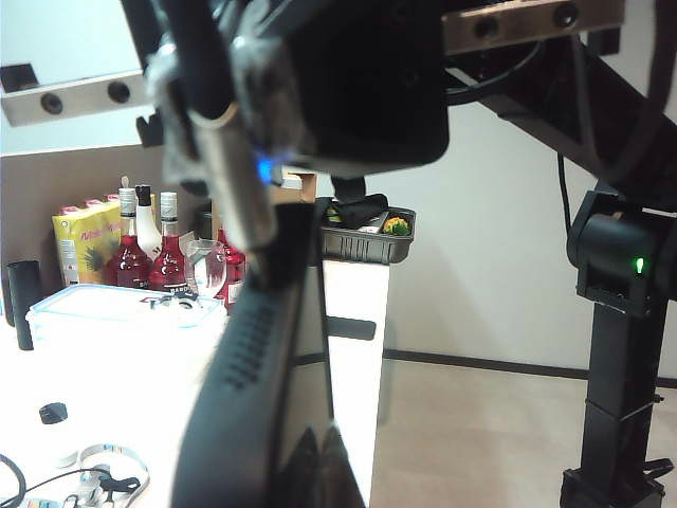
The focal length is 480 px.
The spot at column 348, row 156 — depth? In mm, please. 109 millimetres
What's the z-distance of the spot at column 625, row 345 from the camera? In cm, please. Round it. 37 centimetres
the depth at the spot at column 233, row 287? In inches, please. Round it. 42 inches
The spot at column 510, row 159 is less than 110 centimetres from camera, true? No
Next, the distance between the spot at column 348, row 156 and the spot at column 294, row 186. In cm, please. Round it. 114 centimetres
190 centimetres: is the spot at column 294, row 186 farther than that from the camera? No
